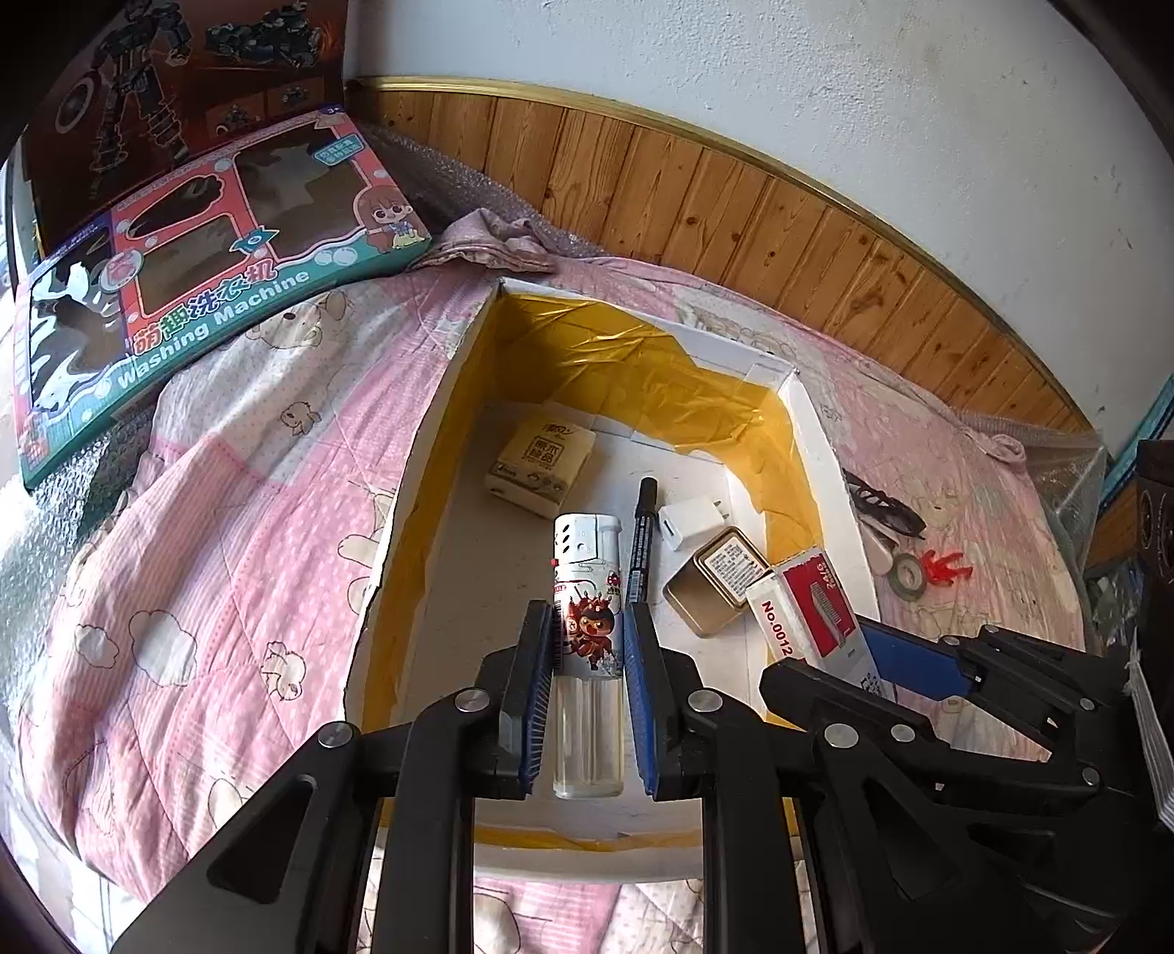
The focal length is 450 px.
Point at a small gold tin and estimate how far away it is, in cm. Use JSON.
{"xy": [706, 591], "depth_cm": 26.5}
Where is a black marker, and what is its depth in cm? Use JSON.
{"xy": [646, 505], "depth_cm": 33.0}
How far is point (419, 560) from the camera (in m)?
0.227
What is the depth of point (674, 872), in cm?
10.4
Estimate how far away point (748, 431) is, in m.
0.352
